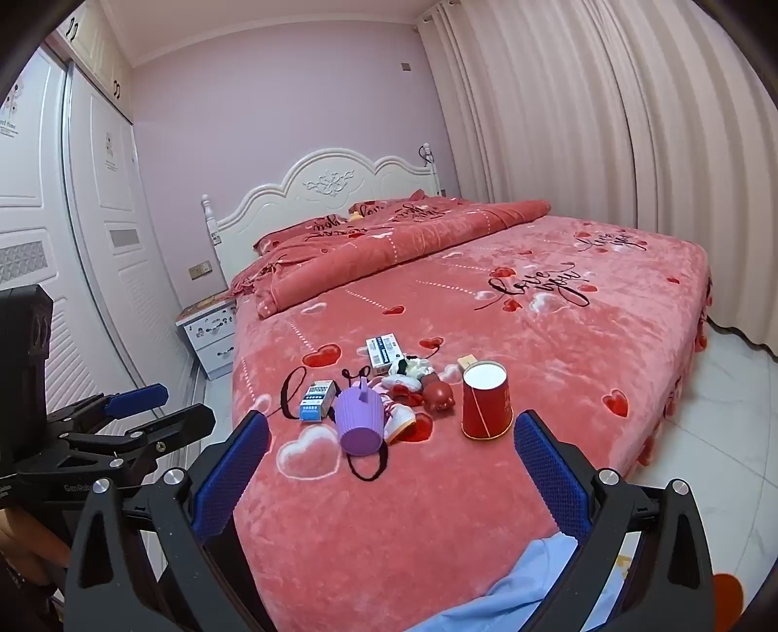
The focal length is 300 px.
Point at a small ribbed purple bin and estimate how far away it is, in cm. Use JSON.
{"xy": [358, 407], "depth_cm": 37.5}
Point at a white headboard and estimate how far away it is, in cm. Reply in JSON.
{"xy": [328, 181], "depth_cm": 203.1}
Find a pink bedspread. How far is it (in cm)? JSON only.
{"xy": [590, 314], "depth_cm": 52.8}
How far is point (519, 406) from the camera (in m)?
0.374
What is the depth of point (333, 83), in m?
1.733
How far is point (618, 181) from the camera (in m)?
1.208
